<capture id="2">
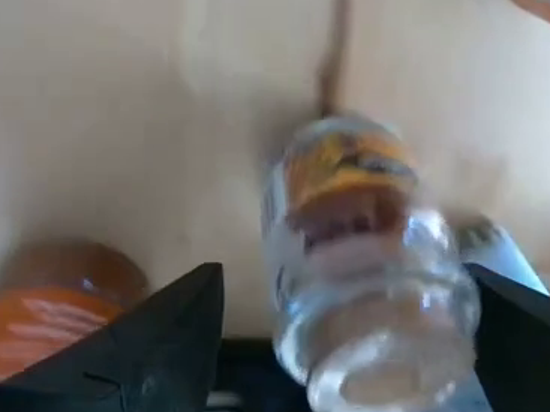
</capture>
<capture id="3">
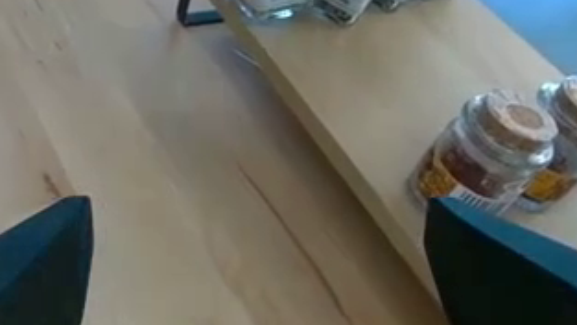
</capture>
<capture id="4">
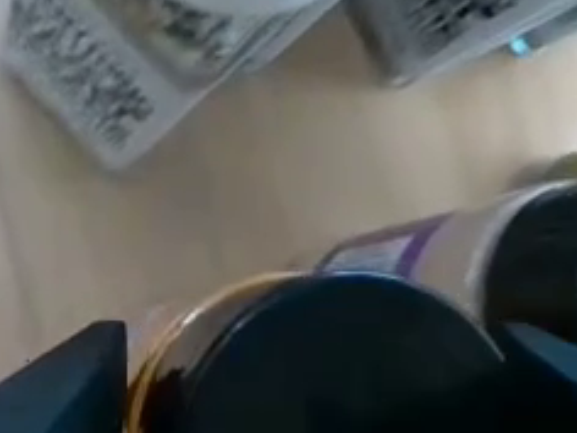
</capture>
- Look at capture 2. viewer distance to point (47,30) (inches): 4.0
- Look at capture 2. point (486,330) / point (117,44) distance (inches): 3.7
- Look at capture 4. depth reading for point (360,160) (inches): 8.7
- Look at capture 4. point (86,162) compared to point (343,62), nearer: point (86,162)
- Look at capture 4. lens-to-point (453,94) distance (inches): 9.3
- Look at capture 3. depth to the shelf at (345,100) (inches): 12.6
